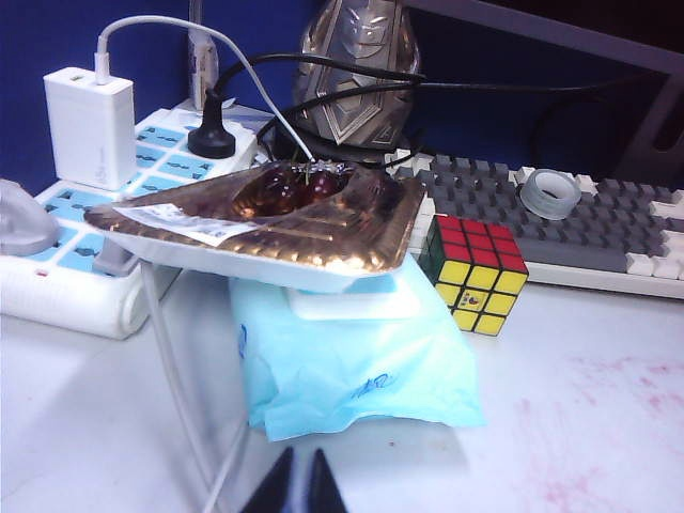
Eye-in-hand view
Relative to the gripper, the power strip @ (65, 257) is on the left.
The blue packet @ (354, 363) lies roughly fourteen centimetres from the fingertips.
